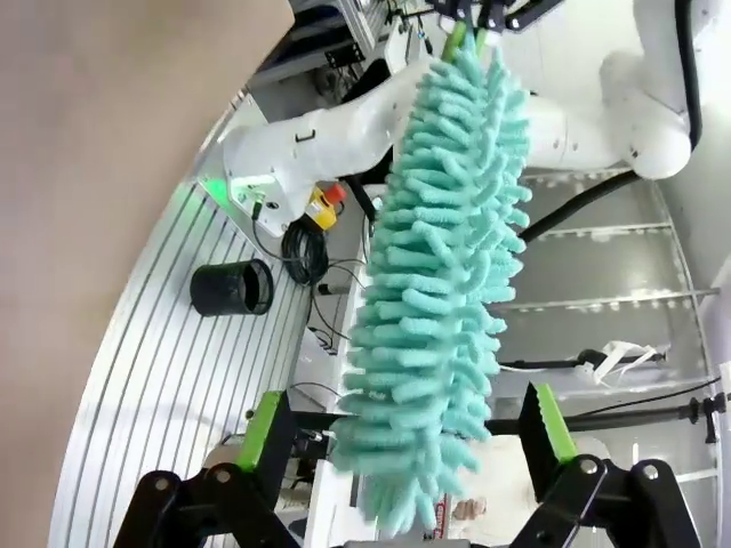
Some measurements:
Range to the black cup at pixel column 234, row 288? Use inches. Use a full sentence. Relative to the camera, the black cup at pixel column 234, row 288 sits at a depth of 21.9 in.
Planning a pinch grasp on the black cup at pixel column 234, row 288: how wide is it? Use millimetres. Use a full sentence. The width of the black cup at pixel column 234, row 288 is 74 mm.
